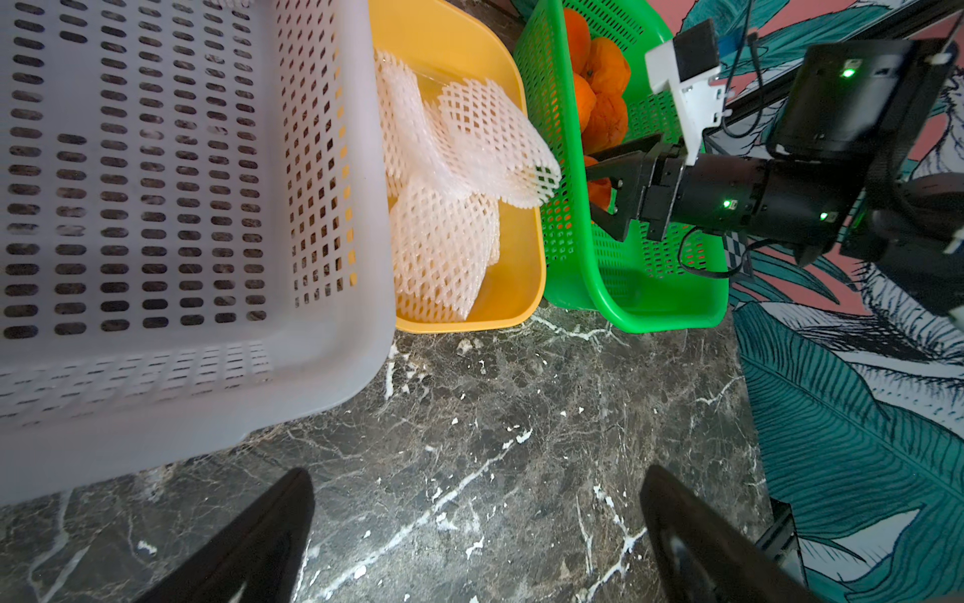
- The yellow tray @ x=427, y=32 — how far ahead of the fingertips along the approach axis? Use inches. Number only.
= 11.2
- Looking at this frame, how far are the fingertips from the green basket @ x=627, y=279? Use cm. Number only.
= 42.1
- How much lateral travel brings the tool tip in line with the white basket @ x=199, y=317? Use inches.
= 6.5 to the left
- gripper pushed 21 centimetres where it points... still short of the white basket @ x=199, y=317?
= no
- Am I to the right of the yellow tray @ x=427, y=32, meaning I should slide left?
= yes
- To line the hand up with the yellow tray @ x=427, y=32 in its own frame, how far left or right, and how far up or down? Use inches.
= 1.5 to the left, then 5.6 up
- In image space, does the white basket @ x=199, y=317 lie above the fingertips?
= yes
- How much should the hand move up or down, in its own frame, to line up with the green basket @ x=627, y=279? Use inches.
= 4.1 down
